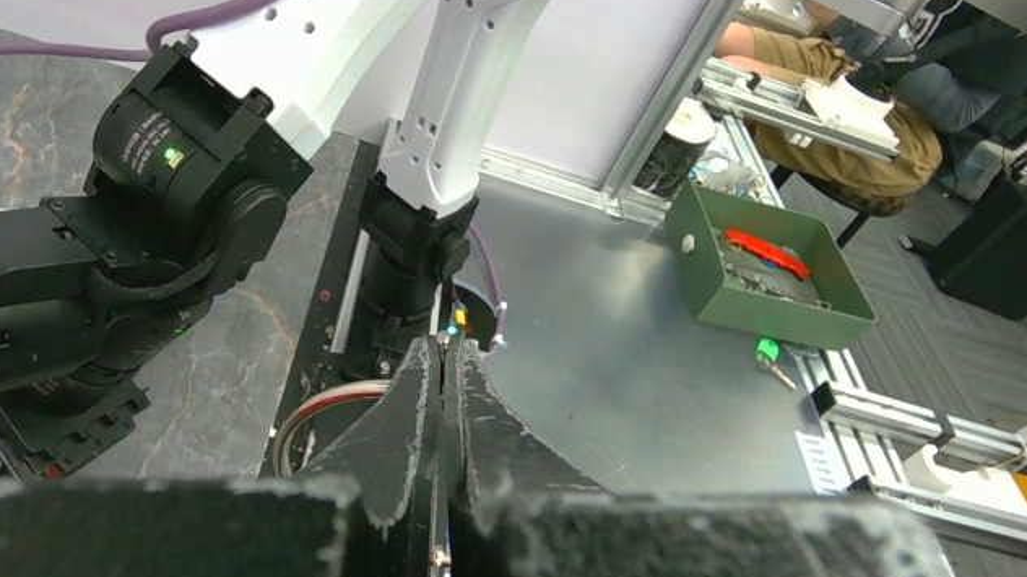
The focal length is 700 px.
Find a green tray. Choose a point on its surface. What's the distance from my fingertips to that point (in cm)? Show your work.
Where the fingertips would meet: at (445, 353), depth: about 14.9 cm
Green tray: at (774, 312), depth: about 76.3 cm
Forward = object depth - fingertip depth = 76.3 - 14.9 = 61.4 cm
Right of the fingertips: about 35.2 cm
Down from the fingertips: about 3.4 cm
Distance = sqrt(forward^2 + right^2 + down^2) = sqrt(61.4^2 + 35.2^2 + 3.4^2) = 70.9 cm
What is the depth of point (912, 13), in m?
0.79
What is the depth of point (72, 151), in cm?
65.6
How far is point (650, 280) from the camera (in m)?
0.80
